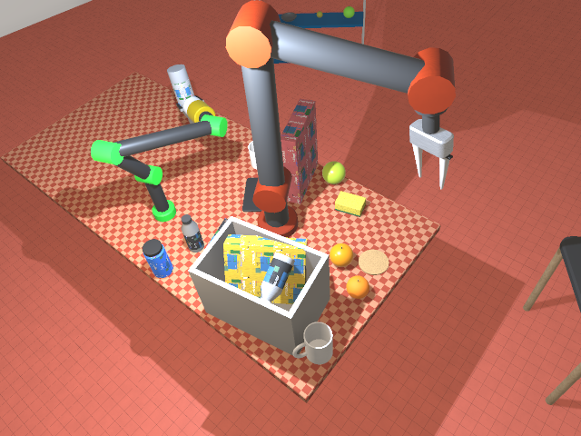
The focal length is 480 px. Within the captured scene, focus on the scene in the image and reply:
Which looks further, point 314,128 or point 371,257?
point 314,128

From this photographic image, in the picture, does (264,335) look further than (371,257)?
No

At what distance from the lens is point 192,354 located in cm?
197.3

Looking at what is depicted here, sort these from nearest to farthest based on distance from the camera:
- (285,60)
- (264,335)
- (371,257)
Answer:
(285,60)
(264,335)
(371,257)

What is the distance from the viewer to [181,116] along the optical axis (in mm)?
1977

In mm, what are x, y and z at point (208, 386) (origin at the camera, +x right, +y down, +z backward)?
(-323, 662, -1883)

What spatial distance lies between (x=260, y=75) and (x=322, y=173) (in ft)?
1.991

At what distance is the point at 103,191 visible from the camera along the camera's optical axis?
173.4 cm

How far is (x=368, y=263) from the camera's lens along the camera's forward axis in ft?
4.746

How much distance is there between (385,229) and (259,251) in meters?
0.477

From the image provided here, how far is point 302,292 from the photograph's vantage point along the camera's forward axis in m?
1.153

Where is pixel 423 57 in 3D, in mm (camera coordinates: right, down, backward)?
(293, -353, -1059)

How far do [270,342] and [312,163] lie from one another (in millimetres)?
656

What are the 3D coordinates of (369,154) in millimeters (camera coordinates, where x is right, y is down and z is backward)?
(437, -347, -2642)

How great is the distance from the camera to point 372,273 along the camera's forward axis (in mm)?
1423

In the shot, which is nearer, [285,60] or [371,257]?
[285,60]

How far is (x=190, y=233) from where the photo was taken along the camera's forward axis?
1452mm

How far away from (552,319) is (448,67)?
138.4cm

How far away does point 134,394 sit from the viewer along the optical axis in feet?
6.181

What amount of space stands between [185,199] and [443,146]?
35.83 inches

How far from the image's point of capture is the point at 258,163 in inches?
52.20

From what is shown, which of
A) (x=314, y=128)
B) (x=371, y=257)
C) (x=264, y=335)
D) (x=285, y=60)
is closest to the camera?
(x=285, y=60)

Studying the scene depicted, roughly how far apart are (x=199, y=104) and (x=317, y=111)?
1.522 metres
